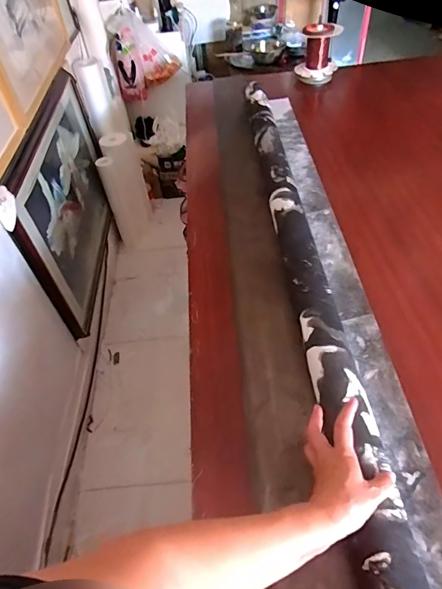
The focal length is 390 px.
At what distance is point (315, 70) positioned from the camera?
1466mm

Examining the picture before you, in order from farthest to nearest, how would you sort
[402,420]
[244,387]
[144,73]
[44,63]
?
1. [144,73]
2. [44,63]
3. [244,387]
4. [402,420]

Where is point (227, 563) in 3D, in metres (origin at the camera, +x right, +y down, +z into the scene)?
(0.006, 0.246, 0.359)

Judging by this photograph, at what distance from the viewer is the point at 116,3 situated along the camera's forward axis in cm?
190.2

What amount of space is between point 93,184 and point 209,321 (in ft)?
4.683

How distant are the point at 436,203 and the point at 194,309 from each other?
0.692 metres

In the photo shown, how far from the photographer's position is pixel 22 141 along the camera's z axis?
46.93 inches

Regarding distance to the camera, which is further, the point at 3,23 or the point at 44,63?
the point at 44,63

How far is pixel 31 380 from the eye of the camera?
1.134m

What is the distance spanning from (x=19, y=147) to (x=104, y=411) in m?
1.006

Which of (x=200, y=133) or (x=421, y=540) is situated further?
(x=200, y=133)

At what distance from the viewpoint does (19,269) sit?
3.639 ft

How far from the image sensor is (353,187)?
3.518 feet

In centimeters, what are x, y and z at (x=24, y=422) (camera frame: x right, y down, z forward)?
(-54.2, 35.2, 108.3)

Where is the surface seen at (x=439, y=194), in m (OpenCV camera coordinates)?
(0.569, -0.261, 1.024)

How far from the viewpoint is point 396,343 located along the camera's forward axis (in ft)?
2.337

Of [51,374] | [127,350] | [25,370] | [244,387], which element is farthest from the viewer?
[127,350]

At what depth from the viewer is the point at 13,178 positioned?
1.119m

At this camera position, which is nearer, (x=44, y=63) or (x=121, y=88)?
(x=44, y=63)

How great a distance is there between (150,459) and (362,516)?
126.1cm

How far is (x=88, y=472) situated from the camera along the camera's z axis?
1428mm

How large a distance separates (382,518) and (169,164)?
220.7cm

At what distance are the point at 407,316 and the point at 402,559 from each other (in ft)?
1.412
